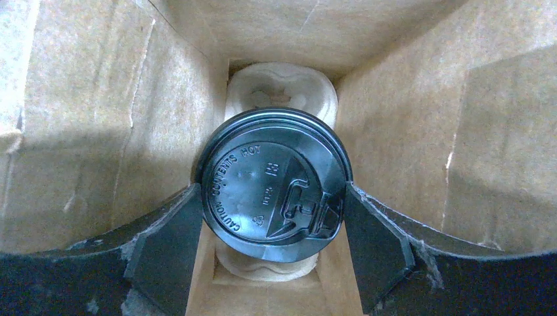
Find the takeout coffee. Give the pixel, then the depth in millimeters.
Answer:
(256,171), 145 millimeters

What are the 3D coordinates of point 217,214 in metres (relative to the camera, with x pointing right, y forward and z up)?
(-0.028, 0.134, -0.026)

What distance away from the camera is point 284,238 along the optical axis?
0.494 ft

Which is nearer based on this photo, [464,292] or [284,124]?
[464,292]

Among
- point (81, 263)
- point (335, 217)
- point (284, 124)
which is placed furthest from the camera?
point (284, 124)

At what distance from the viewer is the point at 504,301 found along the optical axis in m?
0.04

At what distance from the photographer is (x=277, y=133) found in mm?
142

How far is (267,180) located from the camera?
0.15 metres

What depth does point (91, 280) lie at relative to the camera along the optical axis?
1.94 inches

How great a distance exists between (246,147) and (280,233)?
0.05 meters

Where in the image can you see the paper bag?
(85, 99)

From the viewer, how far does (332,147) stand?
0.14 m

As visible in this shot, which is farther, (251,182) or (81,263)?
(251,182)

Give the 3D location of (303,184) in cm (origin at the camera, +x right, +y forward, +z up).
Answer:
(1.3, 14.5, -1.3)

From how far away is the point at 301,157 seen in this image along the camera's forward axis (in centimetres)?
14.4

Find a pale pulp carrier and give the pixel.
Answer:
[279,85]

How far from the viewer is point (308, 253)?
5.96 inches

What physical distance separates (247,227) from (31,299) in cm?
11.4

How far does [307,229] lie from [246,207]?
34 mm
